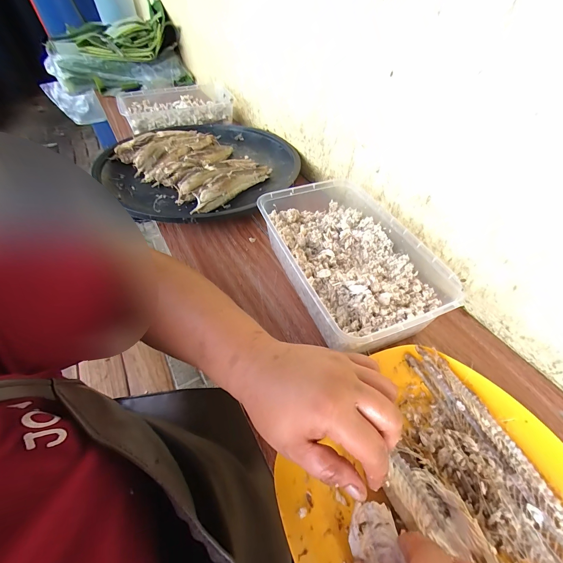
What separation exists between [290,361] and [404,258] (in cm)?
21.4

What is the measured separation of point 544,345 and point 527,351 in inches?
0.81

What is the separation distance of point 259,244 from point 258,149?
30.0 centimetres

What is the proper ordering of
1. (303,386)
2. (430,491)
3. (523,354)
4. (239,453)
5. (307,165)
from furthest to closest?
(307,165), (239,453), (523,354), (430,491), (303,386)

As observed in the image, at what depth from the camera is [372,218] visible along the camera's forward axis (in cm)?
40.1

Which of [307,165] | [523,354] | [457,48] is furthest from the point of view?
[307,165]

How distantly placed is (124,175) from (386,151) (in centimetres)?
46.2

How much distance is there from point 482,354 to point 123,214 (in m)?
0.502

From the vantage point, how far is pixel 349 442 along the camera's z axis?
0.192 m

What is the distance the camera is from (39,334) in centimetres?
42.9

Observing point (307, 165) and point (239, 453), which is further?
point (307, 165)

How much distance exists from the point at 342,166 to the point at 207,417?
0.472m

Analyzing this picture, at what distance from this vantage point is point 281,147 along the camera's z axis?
2.013 feet

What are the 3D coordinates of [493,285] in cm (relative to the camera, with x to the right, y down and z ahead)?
(25.1, 0.5, 34.2)

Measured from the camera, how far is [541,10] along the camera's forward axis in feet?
0.751

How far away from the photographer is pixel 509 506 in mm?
234

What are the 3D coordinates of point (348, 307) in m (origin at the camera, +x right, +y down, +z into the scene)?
(0.076, 0.030, 0.327)

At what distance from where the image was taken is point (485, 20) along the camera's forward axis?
259mm

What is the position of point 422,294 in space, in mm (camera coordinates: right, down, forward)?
(162, 15, 333)

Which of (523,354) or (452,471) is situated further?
(523,354)

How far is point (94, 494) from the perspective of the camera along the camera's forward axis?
18.2cm

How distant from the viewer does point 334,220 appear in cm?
41.4

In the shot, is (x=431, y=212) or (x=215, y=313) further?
(x=431, y=212)
